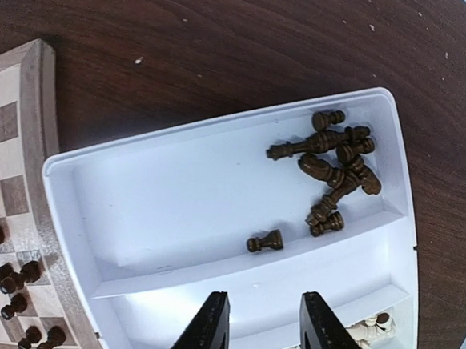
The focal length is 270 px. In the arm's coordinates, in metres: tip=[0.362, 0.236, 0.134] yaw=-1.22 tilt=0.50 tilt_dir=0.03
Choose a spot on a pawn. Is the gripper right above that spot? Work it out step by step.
Pawn: at (273, 242)
Where the gripper would land: (238, 238)
Error right in the image ≈ 0.026 m
Error up in the image ≈ -0.002 m
Image right, in the arm's axes = (cos(yaw), sin(yaw)) = (cos(-1.22), sin(-1.22)) = (0.344, -0.939)
Image up, in the arm's axes = (-sin(yaw), cos(yaw)) = (0.939, 0.344)
Move = error right × image right + error up × image up = 0.026 × (0.344, -0.939) + (-0.002) × (0.939, 0.344) = (0.007, -0.025) m
Goal = tip + move = (0.362, 0.236) + (0.007, -0.025) = (0.369, 0.211) m
Distance to move = √(0.007² + (-0.025)²) = 0.026 m
Lined up (within 0.02 m)? 0.026 ≥ 0.02, so no
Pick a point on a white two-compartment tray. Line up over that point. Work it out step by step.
White two-compartment tray: at (157, 210)
Where the gripper would land: (238, 238)
Error right in the image ≈ -0.063 m
Error up in the image ≈ 0.023 m
Image right, in the arm's axes = (cos(yaw), sin(yaw)) = (cos(-1.22), sin(-1.22)) = (0.344, -0.939)
Image up, in the arm's axes = (-sin(yaw), cos(yaw)) = (0.939, 0.344)
Move = error right × image right + error up × image up = -0.063 × (0.344, -0.939) + 0.023 × (0.939, 0.344) = (0.000, 0.067) m
Goal = tip + move = (0.362, 0.236) + (0.000, 0.067) = (0.362, 0.303) m
Distance to move = √(0.000² + 0.067²) = 0.067 m
Lined up already (within 0.02 m)? 0.067 ≥ 0.02, so no
